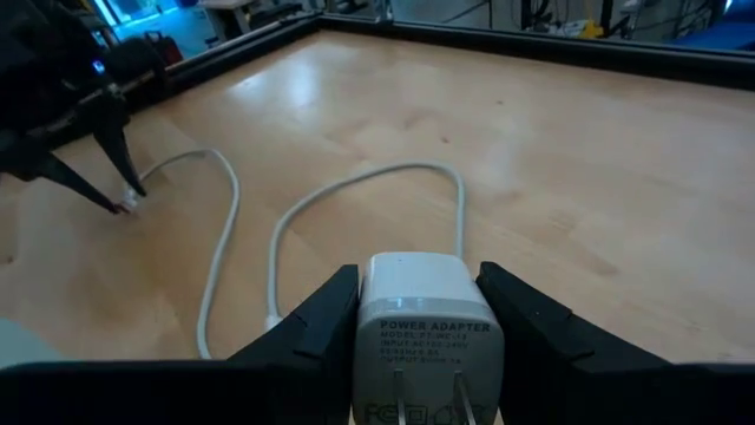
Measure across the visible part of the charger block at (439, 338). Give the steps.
Physical span: about 2.8 cm
Edges: (355, 338), (503, 338)
Apparent span = 503 - 355 = 148 px
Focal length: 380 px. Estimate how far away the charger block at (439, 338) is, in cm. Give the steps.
Depth = focal length * physical span / apparent span = 380 * 2.8 / 148 = 7.2 cm
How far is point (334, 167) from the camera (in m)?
0.316
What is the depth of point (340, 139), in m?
0.348
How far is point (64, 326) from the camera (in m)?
0.242
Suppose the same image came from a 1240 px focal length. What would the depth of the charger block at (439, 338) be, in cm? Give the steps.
Depth = focal length * physical span / apparent span = 1240 * 2.8 / 148 = 23.5 cm
